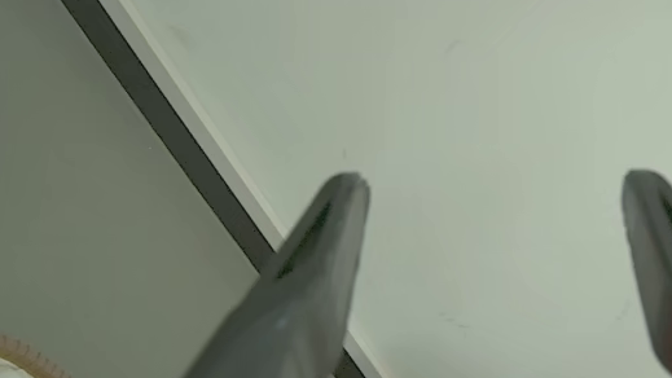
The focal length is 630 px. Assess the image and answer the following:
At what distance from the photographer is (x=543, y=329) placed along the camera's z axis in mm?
844

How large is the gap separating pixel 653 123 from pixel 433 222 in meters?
0.293

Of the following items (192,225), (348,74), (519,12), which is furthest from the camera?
(192,225)

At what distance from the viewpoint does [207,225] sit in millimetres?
853

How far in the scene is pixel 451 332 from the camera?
88.5cm

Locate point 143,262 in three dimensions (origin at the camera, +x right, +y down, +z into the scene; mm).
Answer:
(-202, 78, 750)

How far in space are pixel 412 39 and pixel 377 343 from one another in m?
0.462

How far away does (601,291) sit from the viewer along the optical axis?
2.581ft

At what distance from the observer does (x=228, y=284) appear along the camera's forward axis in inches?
33.38

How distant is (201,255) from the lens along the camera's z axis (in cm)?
82.7

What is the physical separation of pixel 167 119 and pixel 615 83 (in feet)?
1.704

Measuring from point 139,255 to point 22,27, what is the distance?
0.859 feet

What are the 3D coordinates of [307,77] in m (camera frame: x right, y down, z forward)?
(-0.030, -0.126, 0.727)

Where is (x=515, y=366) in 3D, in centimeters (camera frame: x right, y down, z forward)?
(25.7, 25.7, 89.2)

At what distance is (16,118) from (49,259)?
0.457 feet

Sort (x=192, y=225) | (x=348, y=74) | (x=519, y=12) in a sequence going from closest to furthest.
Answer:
(x=519, y=12)
(x=348, y=74)
(x=192, y=225)

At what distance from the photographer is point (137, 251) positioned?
0.749 metres

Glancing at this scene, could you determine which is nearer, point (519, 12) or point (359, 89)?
point (519, 12)

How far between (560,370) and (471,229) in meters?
0.274

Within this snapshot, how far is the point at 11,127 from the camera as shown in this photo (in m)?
0.662

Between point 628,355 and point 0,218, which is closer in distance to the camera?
point 0,218

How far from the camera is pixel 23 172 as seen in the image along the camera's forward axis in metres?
0.663
